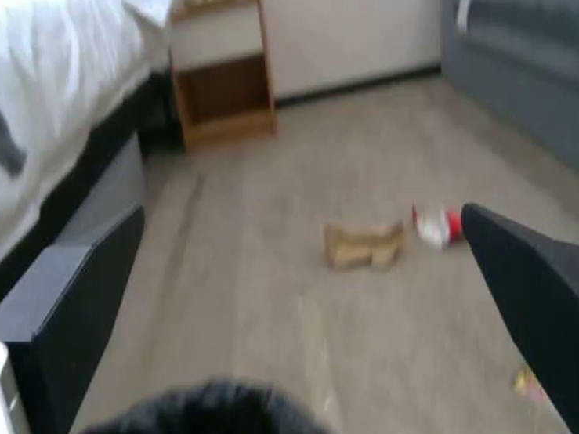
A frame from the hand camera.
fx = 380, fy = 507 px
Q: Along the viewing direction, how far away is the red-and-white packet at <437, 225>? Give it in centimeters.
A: about 89.4 cm
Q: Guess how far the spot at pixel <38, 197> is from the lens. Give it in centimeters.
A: about 65.3 cm
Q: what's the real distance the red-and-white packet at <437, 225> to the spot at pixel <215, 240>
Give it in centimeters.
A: about 57.2 cm
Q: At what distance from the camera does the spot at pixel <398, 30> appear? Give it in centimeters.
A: about 182.8 cm
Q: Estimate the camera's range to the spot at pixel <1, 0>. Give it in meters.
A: about 0.637 m
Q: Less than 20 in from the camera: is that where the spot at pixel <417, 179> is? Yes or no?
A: no
